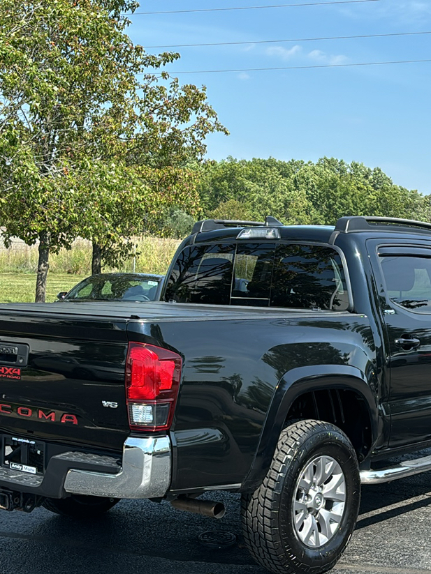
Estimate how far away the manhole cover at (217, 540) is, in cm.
578.9
